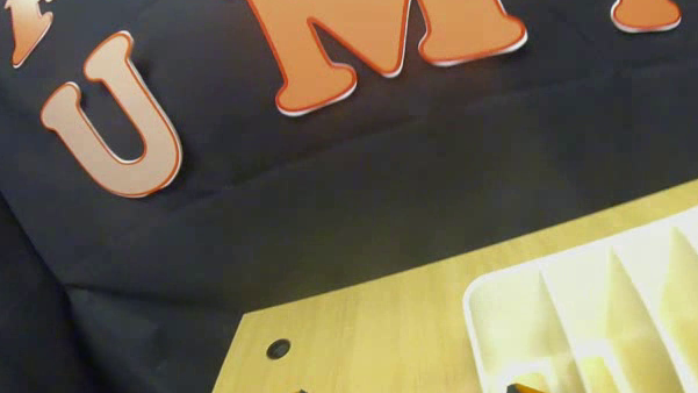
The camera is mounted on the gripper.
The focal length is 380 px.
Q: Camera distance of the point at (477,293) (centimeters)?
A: 34.4 centimeters.
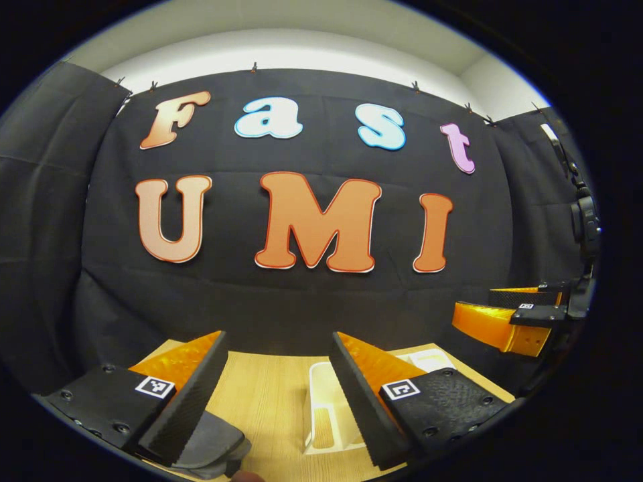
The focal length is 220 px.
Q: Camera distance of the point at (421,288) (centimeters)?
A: 73.0 centimeters.
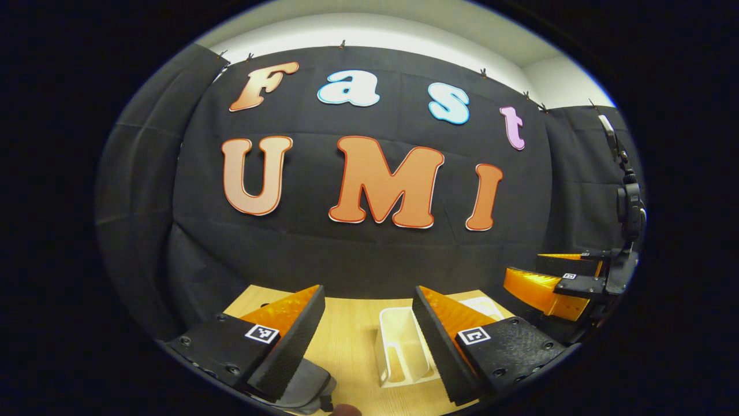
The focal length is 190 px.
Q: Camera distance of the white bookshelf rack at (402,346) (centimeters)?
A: 38.6 centimeters.
